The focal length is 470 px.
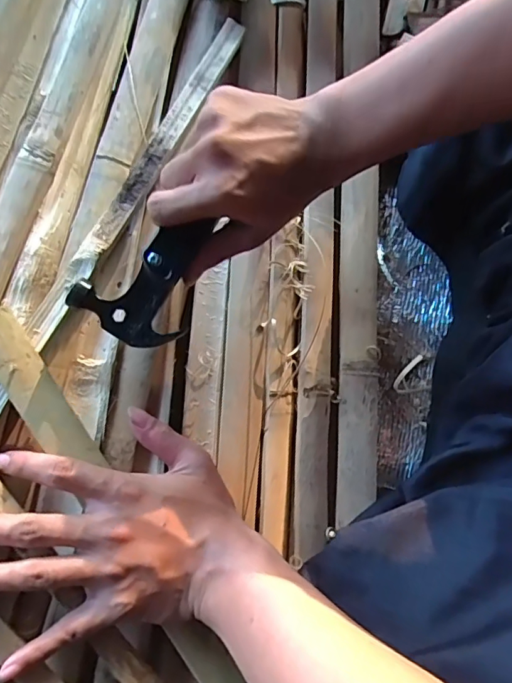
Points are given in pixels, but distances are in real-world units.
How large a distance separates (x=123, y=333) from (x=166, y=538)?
0.132 meters

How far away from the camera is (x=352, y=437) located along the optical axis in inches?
15.27

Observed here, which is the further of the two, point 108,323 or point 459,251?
point 459,251

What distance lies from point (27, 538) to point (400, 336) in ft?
1.116

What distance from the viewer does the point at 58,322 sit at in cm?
32.2

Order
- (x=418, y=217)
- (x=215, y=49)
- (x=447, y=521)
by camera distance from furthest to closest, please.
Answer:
(x=418, y=217)
(x=215, y=49)
(x=447, y=521)

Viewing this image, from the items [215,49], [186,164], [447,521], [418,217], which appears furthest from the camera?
[418,217]

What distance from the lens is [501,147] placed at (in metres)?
0.360

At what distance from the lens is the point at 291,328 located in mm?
396

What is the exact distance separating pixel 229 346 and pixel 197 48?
0.245 m

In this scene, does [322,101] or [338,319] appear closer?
[322,101]

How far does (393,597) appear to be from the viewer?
1.016 feet

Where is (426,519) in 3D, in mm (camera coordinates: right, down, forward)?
(119, 124, 330)

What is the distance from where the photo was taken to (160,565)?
0.295m

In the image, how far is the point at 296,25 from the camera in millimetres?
414

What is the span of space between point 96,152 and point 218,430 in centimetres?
22.9

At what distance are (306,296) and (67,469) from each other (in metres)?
0.216

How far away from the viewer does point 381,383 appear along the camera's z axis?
1.436 ft

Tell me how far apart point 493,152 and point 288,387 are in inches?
9.49

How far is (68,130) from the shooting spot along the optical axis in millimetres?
345

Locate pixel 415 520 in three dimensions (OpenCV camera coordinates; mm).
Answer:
(111, 125, 332)

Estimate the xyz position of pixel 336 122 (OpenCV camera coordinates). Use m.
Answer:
(0.049, -0.135, 0.293)

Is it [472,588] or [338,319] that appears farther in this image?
[338,319]
